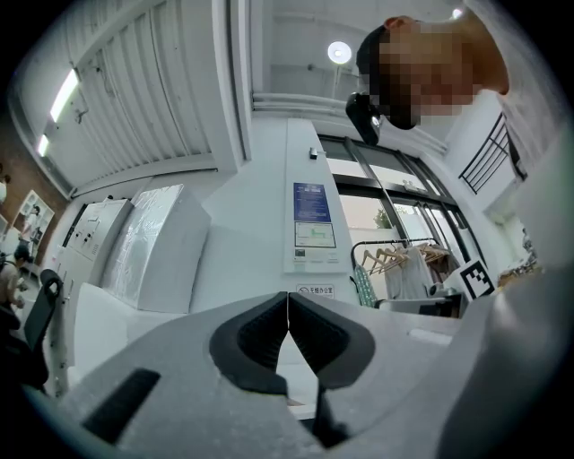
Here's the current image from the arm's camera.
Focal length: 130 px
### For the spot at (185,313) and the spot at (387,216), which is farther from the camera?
the spot at (387,216)

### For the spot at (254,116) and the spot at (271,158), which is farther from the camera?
the spot at (254,116)

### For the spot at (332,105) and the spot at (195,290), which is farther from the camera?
the spot at (332,105)

